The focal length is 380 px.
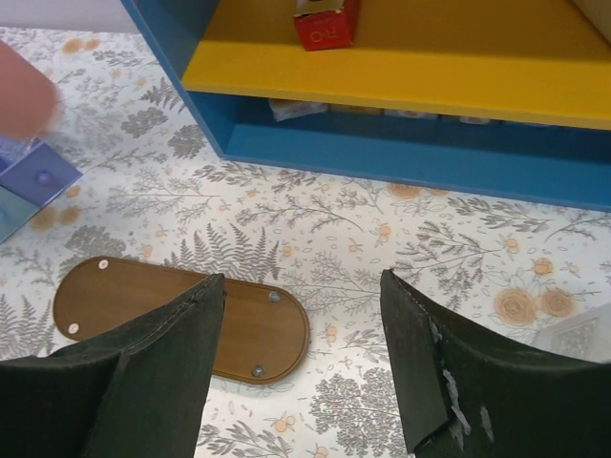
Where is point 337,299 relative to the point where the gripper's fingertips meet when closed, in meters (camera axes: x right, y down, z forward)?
(0.036, 0.054, 0.267)

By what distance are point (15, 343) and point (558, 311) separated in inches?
24.38

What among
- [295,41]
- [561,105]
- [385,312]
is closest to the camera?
[385,312]

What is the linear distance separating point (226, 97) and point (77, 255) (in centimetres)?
28.5

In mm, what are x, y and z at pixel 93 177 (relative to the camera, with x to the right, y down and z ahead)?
(-309, -80, 541)

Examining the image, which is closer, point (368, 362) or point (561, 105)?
point (561, 105)

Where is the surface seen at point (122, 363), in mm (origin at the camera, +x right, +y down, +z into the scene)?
(-33, 23, 67)

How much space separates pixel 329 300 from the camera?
0.417m

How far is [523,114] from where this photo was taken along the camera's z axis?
314 mm

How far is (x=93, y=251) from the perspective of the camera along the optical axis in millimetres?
490

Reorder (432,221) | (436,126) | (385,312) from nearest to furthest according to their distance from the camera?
1. (385,312)
2. (432,221)
3. (436,126)

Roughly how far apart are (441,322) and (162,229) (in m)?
0.452

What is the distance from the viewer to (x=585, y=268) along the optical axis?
1.273ft

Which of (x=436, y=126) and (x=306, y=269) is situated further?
(x=436, y=126)

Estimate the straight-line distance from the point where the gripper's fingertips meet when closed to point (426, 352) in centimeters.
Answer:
6.5

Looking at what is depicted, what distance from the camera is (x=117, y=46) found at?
0.653m

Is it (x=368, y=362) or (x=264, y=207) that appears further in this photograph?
(x=264, y=207)

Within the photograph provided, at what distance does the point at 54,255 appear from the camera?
0.497 metres

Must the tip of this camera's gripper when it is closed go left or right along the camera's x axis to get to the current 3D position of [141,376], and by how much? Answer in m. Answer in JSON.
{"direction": "left", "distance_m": 0.032}

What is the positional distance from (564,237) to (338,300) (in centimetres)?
25.6

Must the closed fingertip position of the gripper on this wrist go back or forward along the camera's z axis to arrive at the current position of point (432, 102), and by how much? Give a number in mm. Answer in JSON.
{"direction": "forward", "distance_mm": 180}

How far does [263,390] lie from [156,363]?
337 mm

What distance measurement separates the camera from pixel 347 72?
35.6cm

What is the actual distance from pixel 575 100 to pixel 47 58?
80.8 centimetres

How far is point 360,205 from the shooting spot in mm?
457

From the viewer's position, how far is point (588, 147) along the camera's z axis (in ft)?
1.410

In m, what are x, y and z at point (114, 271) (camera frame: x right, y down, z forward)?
(-0.227, 0.045, 0.441)
